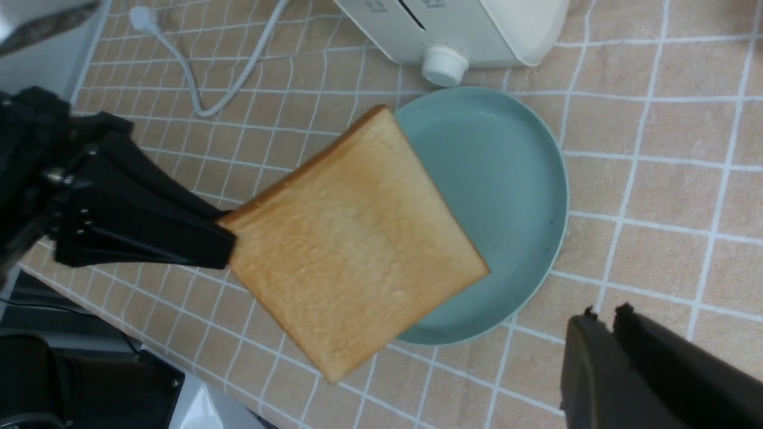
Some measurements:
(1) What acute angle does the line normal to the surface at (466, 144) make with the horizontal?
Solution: Around 87°
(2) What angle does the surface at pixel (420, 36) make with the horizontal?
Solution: Around 85°
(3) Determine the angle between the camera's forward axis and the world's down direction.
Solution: Around 40°
